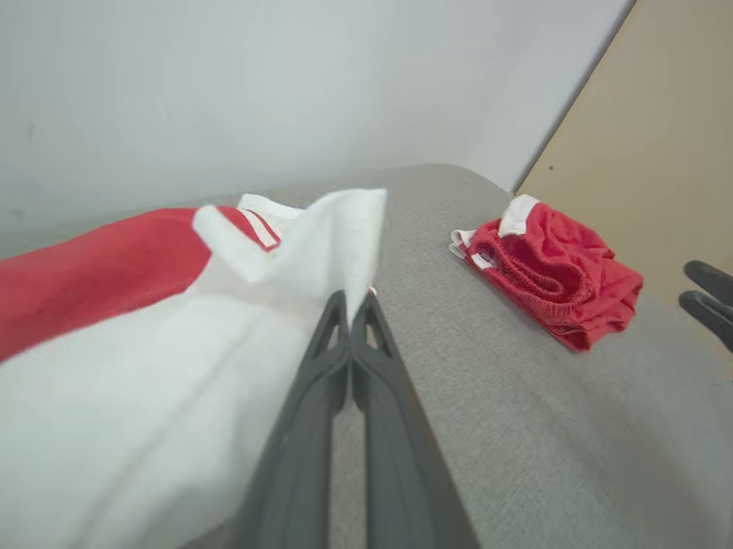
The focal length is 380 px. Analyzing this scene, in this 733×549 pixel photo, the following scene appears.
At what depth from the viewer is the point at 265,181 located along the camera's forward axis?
54.8 cm

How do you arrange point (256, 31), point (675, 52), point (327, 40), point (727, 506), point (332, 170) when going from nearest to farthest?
1. point (727, 506)
2. point (256, 31)
3. point (327, 40)
4. point (332, 170)
5. point (675, 52)

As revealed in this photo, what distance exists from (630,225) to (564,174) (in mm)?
238

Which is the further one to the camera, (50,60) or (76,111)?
(76,111)

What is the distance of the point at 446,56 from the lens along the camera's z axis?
653 mm

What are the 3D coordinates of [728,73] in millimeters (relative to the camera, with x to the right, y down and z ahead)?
(864, -479, 872)

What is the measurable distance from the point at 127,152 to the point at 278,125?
0.646ft

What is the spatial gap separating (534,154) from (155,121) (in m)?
1.12

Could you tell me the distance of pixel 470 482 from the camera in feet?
0.70

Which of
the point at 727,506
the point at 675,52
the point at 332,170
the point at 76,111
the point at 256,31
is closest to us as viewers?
the point at 727,506

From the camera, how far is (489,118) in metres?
0.88

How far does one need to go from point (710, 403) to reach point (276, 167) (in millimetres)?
577

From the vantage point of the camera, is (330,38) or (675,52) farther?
(675,52)

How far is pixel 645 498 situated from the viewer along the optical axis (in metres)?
0.26

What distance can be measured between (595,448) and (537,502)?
3.07 inches

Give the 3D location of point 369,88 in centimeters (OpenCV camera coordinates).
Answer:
(0.4, -29.4, 57.8)

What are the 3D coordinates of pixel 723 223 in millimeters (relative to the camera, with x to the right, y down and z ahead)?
(915, -132, 968)

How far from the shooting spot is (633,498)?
0.25 metres

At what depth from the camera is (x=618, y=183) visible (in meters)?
1.09

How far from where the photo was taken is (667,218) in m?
1.04

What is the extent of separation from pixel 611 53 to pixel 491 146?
0.45m

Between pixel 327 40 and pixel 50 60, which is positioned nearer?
pixel 50 60

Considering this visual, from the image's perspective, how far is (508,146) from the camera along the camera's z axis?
40.82 inches
